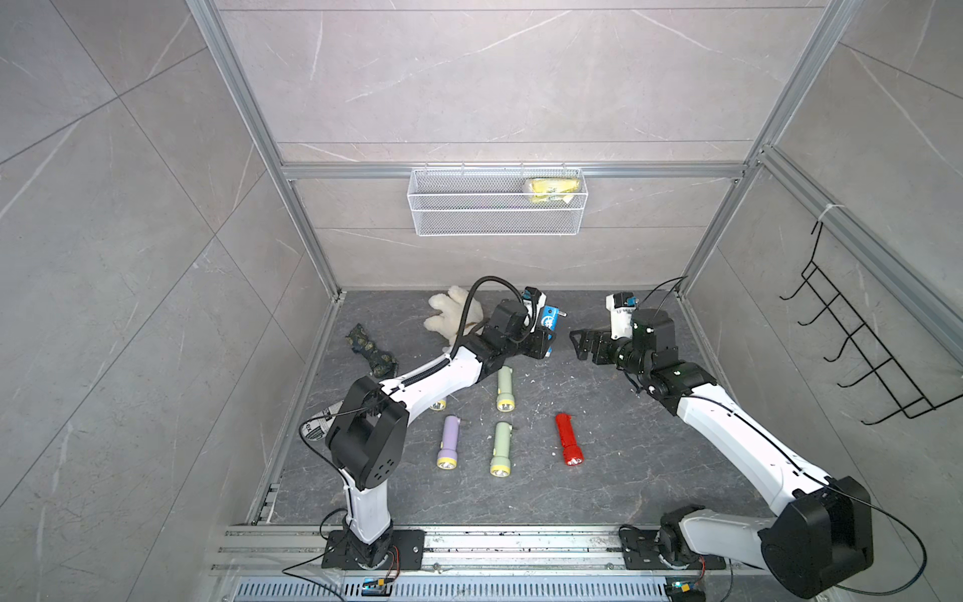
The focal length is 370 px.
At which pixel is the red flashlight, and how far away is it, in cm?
(573, 452), 85.0 cm
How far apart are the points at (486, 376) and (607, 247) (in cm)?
69.2
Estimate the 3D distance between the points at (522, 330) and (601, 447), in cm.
37.5
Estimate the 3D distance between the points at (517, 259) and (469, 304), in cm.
55.4
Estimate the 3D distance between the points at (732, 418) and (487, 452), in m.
0.544
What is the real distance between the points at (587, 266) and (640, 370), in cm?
61.7
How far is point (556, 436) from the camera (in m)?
0.908
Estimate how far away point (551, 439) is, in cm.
90.7
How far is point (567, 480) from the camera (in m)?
0.843
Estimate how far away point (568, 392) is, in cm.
99.1
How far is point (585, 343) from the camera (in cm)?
72.8
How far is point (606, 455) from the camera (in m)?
0.883
